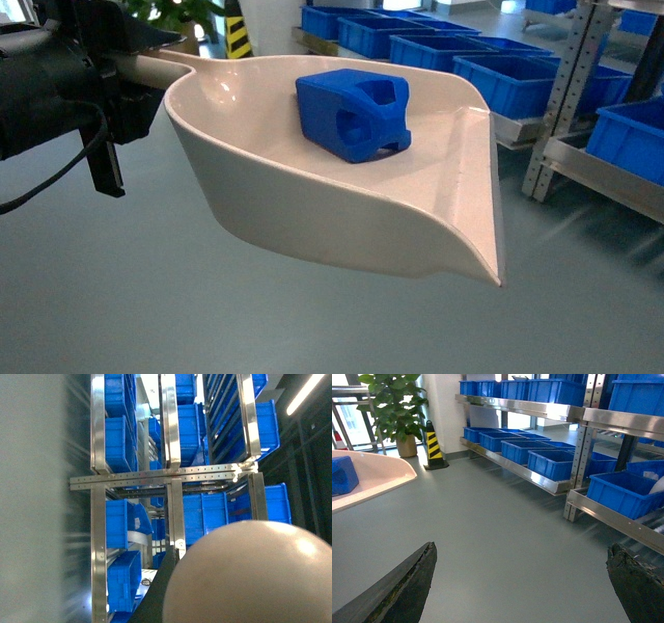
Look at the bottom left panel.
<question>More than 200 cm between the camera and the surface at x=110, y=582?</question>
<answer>no</answer>
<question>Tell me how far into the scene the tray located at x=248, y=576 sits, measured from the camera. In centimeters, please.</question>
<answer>6.3 cm</answer>
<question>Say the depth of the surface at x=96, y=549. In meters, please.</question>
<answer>1.429 m</answer>
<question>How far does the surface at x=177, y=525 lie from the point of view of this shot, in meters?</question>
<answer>1.394 m</answer>
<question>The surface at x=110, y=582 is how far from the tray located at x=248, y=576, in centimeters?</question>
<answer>159.8 cm</answer>
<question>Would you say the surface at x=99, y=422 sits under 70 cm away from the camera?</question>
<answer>no</answer>
